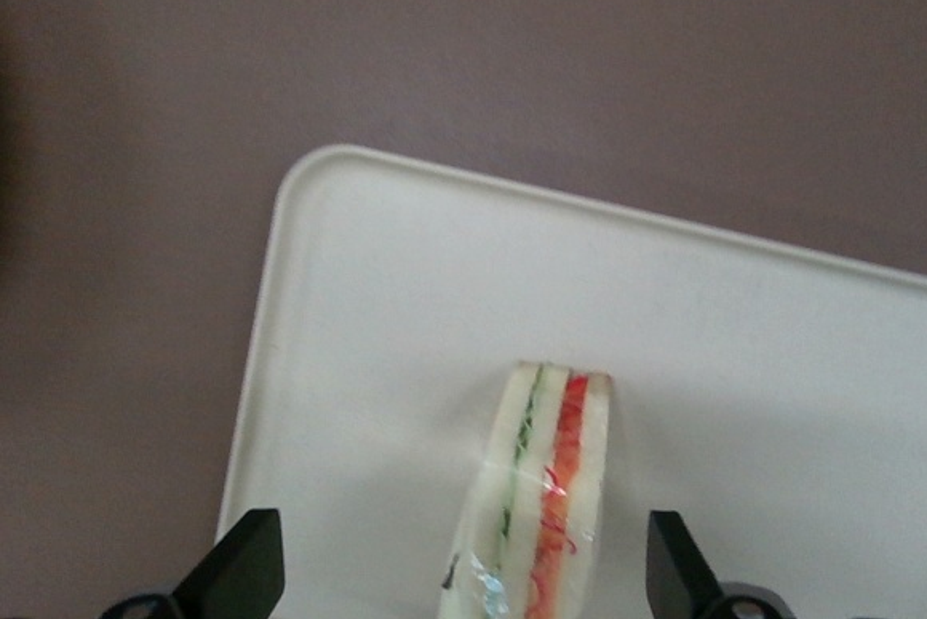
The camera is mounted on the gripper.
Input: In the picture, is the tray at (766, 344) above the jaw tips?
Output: yes
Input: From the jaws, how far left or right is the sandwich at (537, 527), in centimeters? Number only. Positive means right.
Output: 2
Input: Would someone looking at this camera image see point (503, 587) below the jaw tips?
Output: yes
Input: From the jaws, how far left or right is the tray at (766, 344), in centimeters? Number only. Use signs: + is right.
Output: 13
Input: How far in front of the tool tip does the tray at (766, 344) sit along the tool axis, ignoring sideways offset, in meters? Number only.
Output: 0.13
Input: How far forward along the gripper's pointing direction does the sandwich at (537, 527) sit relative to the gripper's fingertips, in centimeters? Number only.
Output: 7
